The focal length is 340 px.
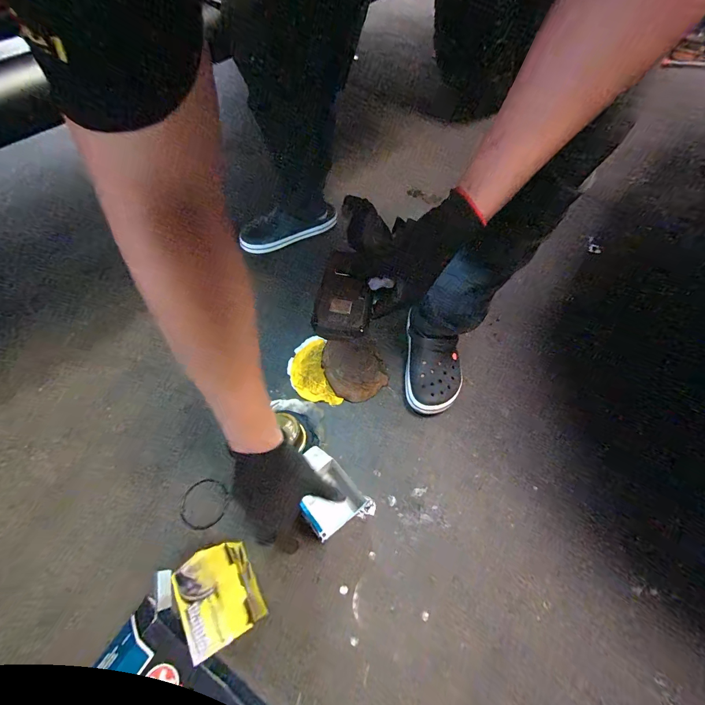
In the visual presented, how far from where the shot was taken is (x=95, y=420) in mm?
718

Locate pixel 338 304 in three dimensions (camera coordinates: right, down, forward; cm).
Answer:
(-1.5, -5.2, 37.1)

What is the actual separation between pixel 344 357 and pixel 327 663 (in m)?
0.526

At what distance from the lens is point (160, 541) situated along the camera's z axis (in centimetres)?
60.2

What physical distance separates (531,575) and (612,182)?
0.938 metres

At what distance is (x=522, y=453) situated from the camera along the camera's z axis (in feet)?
2.380

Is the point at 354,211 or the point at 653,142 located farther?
the point at 653,142

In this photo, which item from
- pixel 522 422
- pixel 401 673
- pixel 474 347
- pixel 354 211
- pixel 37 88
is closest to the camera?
pixel 354 211

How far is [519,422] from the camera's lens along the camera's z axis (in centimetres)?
75.4

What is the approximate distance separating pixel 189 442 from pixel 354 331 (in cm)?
52.7

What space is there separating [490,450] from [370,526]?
30.3 centimetres

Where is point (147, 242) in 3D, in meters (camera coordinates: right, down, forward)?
(-0.155, -0.083, 0.254)

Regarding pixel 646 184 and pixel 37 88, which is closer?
pixel 37 88

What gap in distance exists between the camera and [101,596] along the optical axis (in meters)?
0.565

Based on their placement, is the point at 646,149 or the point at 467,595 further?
the point at 646,149

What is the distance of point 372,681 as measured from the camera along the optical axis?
52.5cm

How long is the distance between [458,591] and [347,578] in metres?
0.194

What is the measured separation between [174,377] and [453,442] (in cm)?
63.3

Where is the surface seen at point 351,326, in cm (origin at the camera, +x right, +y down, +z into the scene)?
(-0.2, -2.9, 36.8)

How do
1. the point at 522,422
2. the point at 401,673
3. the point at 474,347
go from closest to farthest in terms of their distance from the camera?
the point at 401,673 < the point at 522,422 < the point at 474,347

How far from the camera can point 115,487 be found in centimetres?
65.0

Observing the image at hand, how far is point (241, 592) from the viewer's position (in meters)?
0.496

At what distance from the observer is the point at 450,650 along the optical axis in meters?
0.543
